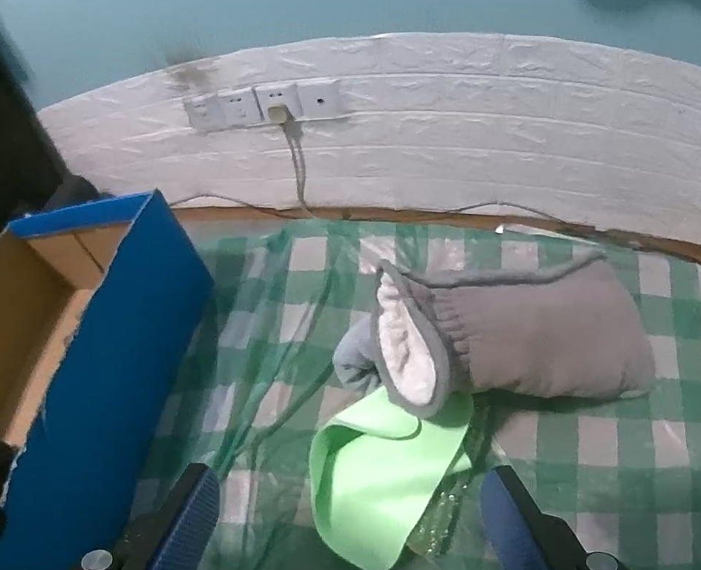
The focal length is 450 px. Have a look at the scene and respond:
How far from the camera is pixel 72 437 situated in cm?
22.0

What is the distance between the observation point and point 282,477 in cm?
26.3

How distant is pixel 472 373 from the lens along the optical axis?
22.7cm

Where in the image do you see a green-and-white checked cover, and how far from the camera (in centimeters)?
(696, 469), 22.4 centimeters

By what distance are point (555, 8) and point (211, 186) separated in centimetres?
82.0

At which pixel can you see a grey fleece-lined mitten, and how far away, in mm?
(514, 338), 230 mm

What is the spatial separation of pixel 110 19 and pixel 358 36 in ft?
1.68

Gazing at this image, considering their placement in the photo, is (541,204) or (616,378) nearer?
(616,378)

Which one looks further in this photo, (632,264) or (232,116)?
(232,116)

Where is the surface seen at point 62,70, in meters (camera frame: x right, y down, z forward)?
(-0.663, -0.540, 0.817)

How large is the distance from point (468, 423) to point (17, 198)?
1209mm

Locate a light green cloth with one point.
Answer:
[383,484]

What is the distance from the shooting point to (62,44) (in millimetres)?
757

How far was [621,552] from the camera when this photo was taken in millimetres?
204

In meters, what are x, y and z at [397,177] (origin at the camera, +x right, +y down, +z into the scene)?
(0.093, -0.218, 0.884)

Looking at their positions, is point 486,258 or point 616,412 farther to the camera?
point 486,258

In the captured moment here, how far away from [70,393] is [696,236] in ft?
3.36

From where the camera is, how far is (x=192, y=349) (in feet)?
1.14

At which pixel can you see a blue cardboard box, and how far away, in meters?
(106, 353), 0.256 meters

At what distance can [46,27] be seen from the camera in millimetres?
720

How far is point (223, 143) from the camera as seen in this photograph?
3.012 feet
